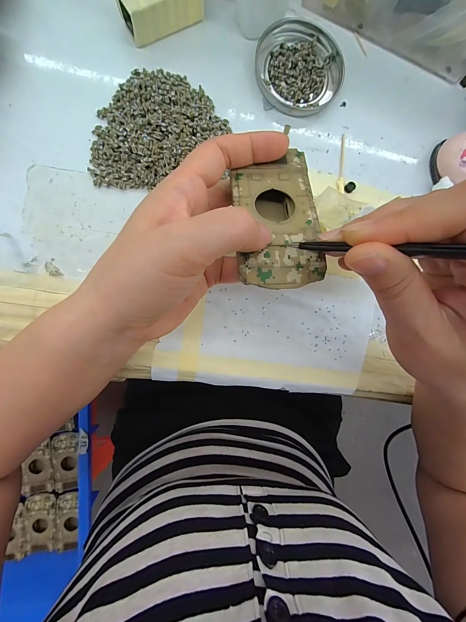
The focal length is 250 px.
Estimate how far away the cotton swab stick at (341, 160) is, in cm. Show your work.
Endpoints: (342, 134), (341, 193)
True size: about 5.4 cm
Size in pixels = sqrt((342 - 341)^2 + (193 - 134)^2) = 59 px
Distance = focal length * true size / size in pixels = 250 * 5.4 / 59 = 22.9 cm
